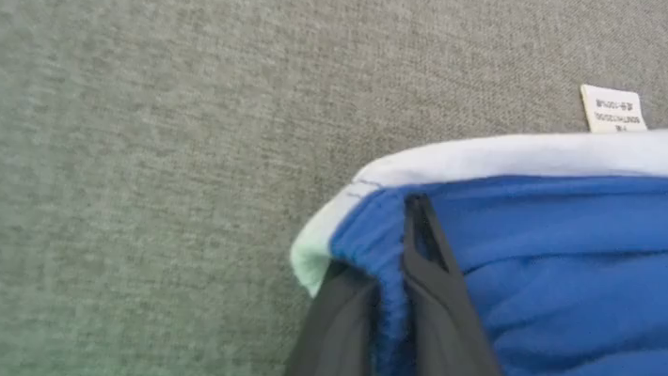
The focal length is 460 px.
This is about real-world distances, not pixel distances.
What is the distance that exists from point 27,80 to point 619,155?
13.2 centimetres

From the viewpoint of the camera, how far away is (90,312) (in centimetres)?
8.6

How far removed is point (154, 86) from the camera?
0.097m

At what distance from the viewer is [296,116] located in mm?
103

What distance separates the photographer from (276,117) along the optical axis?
102 mm

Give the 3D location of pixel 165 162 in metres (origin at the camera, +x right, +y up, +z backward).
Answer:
(-0.032, 0.005, -0.094)

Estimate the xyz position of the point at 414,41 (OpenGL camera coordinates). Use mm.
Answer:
(21, 38, -118)

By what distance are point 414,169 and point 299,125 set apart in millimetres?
27

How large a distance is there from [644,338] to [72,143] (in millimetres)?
130

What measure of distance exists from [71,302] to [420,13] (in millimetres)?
100

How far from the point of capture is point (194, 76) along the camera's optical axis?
0.327ft

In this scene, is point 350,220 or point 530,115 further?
point 530,115

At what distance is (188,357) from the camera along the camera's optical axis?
0.089 metres

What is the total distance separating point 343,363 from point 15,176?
0.213 feet

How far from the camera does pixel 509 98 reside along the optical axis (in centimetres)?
12.2

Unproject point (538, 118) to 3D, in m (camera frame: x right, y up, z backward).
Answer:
(0.057, 0.019, -0.124)

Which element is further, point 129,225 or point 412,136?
point 412,136

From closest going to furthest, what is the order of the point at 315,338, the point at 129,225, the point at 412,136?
1. the point at 315,338
2. the point at 129,225
3. the point at 412,136

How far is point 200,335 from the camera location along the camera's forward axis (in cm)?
9.0

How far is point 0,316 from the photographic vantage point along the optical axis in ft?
0.273

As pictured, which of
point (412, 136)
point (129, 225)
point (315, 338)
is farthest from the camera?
point (412, 136)

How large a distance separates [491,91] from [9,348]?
11.3 centimetres

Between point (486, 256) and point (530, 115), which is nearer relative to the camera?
point (486, 256)
